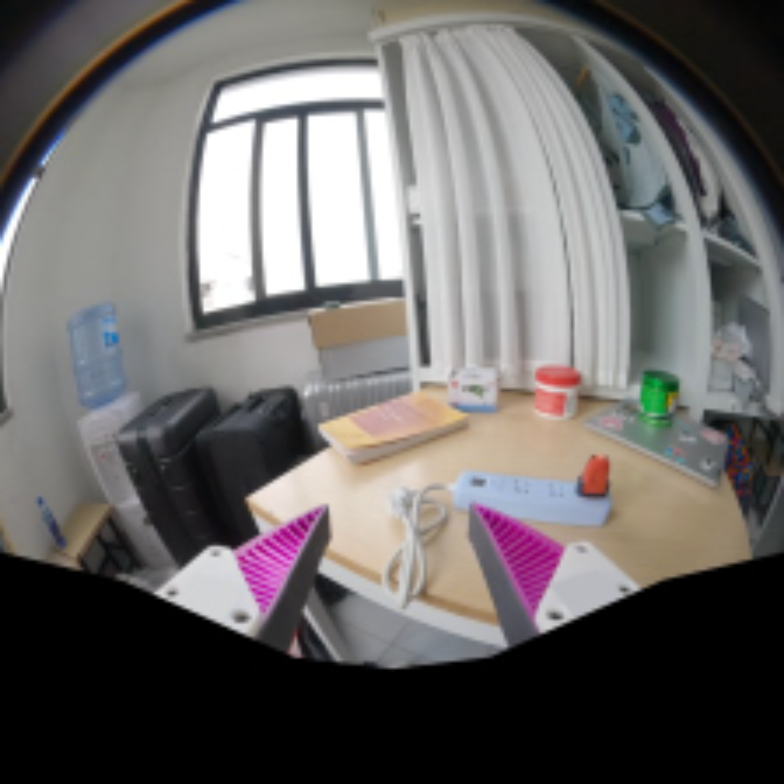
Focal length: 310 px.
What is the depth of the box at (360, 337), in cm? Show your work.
Actual size ≈ 22.8 cm
Edge pixels: (356, 307), (365, 373)
Size in the image = √((365 − 356)² + (373 − 307)²) = 67 px
Depth = focal length × actual size / size in the image = 310 × 22.8 / 67 = 105.5 cm
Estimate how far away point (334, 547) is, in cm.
29.0
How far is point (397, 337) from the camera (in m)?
1.049
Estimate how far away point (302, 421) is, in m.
1.091
